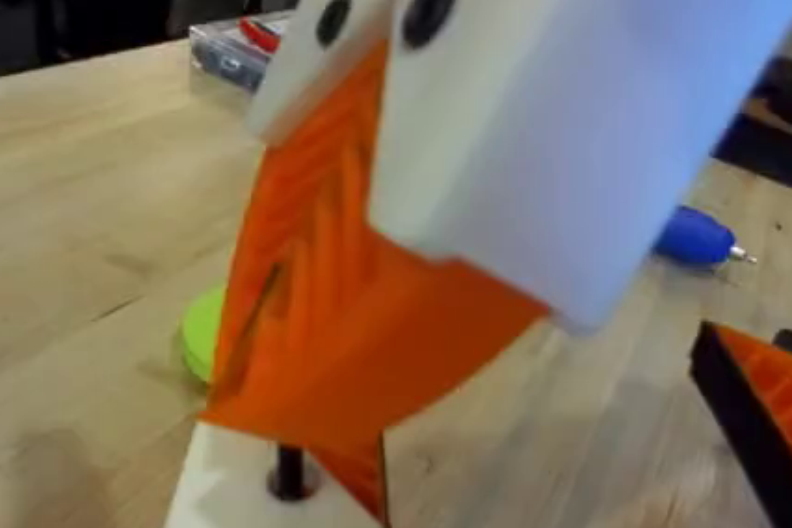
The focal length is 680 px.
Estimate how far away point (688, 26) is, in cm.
8.4
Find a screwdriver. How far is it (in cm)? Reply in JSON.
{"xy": [696, 240], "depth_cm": 59.9}
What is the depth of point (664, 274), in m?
0.60
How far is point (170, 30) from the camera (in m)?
2.48
